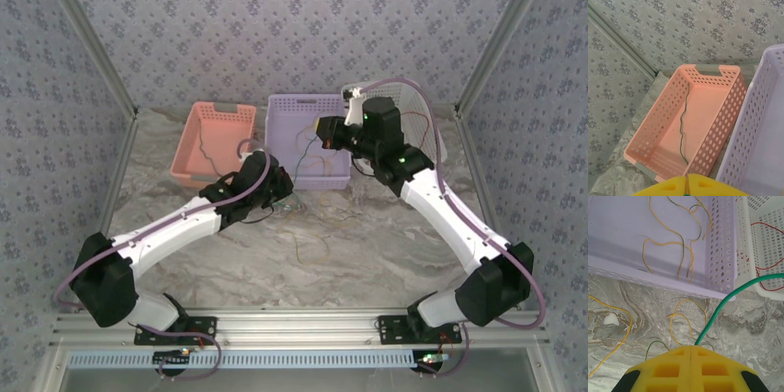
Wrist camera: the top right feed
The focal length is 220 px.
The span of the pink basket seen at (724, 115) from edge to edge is 29.6 cm.
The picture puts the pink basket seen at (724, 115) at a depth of 46.0 cm.
